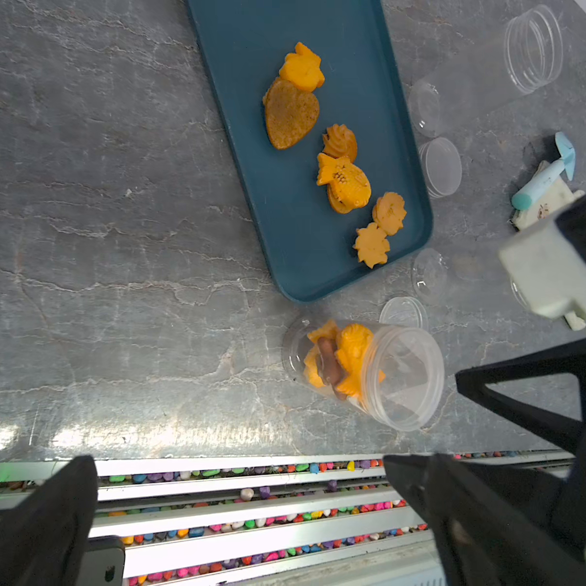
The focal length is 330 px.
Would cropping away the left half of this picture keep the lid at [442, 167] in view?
yes
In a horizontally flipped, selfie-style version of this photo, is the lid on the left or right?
left
